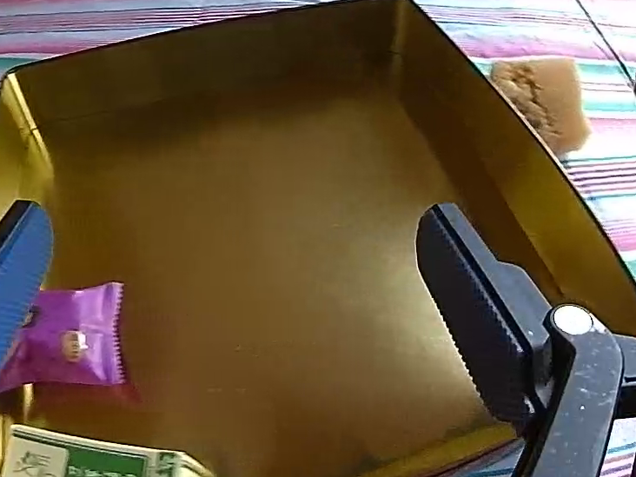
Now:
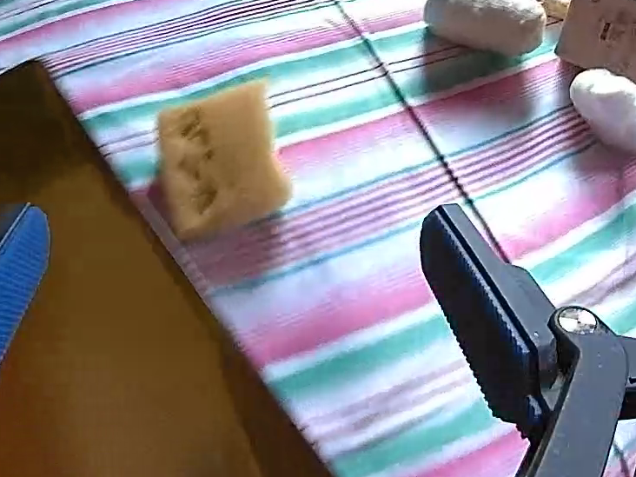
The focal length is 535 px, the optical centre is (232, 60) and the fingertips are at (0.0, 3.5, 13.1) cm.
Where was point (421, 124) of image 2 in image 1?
out of view
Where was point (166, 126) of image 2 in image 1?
[500, 71]
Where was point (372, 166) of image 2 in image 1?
[627, 147]
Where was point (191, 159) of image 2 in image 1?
[522, 98]
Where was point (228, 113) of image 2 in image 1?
[550, 73]
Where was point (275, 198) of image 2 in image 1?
[577, 142]
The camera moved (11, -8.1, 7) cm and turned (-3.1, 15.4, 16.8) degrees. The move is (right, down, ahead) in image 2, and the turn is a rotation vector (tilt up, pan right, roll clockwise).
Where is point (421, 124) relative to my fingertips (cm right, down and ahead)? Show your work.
In image 1: out of view, so can't triangulate
Depth by eye ≈ 28.6 cm
Right of the camera ≈ 10.6 cm
Down from the camera ≈ 3.6 cm
Offset = (right, down, depth) − fingertips = (10.6, 3.6, 28.6) − (0.0, 3.5, 13.1) = (10.6, 0.1, 15.5) cm
Would closing now pinch that exact spot? no
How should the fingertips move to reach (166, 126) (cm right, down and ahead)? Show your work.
In image 1: (500, 71)
Lens distortion: too large to triangulate
Depth by eye ≈ 27.0 cm
Right of the camera = (x − centre x) × depth / focal length = (166 − 232) × 27.0 / 535 = -3.3 cm
Down from the camera = (y − centre y) × depth / focal length = (126 − 60) × 27.0 / 535 = 3.3 cm
Offset = (right, down, depth) − fingertips = (-3.3, 3.3, 27.0) − (0.0, 3.5, 13.1) = (-3.3, -0.2, 13.9) cm
Would closing now pinch that exact spot? no
